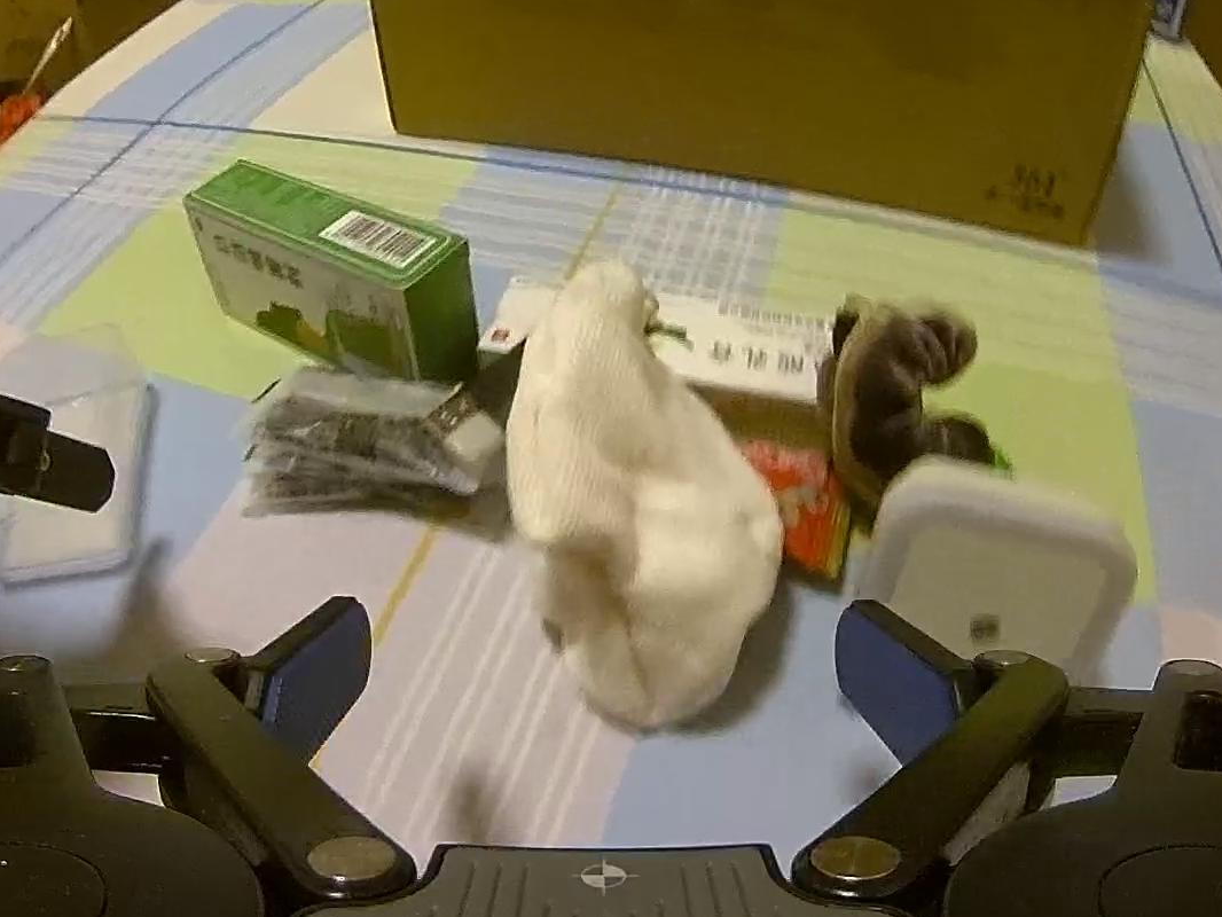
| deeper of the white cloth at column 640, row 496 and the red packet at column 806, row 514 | The red packet |
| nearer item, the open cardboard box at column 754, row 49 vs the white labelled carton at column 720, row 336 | The white labelled carton |
